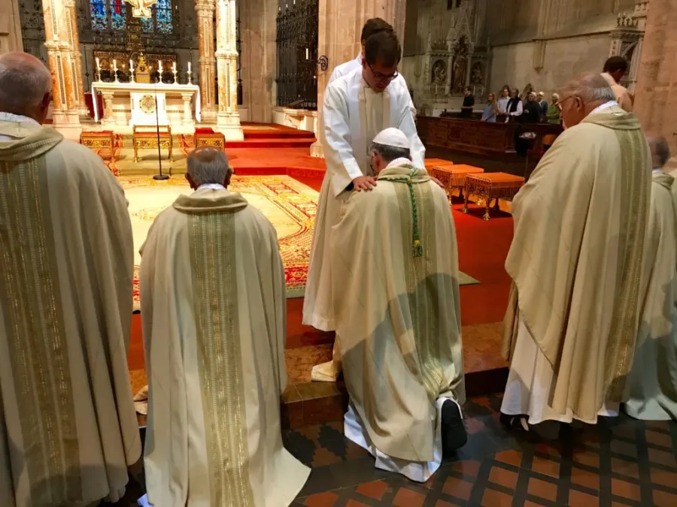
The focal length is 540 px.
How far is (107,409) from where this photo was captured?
2.12 metres

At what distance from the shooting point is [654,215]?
3.01 metres

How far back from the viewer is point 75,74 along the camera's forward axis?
1263 cm

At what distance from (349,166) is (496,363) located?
5.12 ft

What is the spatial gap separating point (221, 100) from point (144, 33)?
6547 mm

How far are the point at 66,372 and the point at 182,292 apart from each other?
0.52 m

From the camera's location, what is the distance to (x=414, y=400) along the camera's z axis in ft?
8.25

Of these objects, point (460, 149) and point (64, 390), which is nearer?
point (64, 390)

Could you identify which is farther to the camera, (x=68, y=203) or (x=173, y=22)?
(x=173, y=22)

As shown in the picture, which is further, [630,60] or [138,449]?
[630,60]

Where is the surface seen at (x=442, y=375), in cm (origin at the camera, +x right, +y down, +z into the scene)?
(52, 60, 267)

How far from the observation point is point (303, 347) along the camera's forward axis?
3.54 meters

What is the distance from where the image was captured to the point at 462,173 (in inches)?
293

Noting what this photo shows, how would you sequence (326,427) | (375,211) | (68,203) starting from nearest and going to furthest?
(68,203), (375,211), (326,427)

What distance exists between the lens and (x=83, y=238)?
1985mm

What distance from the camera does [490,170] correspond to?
11.1 m

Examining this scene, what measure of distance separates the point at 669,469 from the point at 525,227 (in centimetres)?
140

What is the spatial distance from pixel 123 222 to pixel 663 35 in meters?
4.60

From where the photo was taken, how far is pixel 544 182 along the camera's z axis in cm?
265

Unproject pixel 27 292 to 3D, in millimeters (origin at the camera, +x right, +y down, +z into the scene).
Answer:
(-1130, 142, 1958)

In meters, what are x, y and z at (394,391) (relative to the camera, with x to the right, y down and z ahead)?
(0.26, 0.65, 2.54)

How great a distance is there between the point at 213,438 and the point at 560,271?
5.94 ft

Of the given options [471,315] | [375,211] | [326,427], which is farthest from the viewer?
[471,315]
